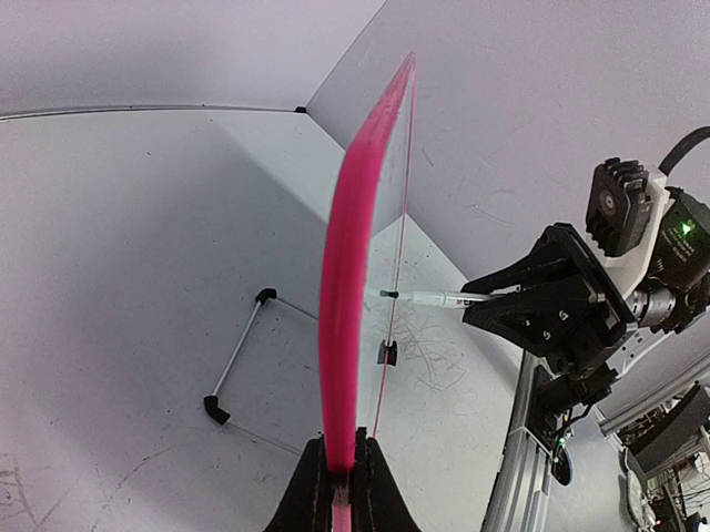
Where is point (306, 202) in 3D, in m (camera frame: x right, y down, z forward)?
(-0.058, -0.085, 0.563)

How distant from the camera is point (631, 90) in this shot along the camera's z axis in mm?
518

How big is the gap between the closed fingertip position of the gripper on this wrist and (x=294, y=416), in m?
0.244

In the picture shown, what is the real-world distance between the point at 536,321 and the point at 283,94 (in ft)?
2.315

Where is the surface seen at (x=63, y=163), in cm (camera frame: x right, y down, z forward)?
(-30.2, -10.3, 31.9)

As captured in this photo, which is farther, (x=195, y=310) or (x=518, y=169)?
(x=518, y=169)

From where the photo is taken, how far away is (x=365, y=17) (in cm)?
70.4

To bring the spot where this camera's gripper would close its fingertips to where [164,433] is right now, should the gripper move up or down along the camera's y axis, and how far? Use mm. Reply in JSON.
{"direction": "down", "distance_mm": 76}

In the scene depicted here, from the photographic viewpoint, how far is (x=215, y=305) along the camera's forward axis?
0.342 metres

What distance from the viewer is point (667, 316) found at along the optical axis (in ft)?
0.795

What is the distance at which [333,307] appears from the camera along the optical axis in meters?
0.056

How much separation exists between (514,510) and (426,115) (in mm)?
717

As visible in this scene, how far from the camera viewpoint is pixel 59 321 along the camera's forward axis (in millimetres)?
231

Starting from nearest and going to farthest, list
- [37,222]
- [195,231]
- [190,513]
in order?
[190,513] < [37,222] < [195,231]

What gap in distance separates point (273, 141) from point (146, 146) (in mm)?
254

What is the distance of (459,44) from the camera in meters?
0.660

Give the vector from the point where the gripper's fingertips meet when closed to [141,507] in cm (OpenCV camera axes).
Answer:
(-13.6, 11.4, 9.5)

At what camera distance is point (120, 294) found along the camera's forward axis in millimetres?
283

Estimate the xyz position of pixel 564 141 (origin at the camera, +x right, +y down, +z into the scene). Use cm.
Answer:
(41.9, -22.5, 61.7)

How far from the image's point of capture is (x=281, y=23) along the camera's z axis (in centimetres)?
56.7

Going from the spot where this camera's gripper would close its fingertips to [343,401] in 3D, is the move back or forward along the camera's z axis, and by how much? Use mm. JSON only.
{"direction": "back", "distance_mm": 27}

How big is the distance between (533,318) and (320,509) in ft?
0.698

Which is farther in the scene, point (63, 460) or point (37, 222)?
point (37, 222)

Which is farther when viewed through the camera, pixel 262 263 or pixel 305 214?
pixel 305 214

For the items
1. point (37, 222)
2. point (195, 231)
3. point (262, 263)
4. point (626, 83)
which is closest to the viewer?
point (37, 222)

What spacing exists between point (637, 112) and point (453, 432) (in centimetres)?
65.0

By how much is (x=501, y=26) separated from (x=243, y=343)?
28.59 inches
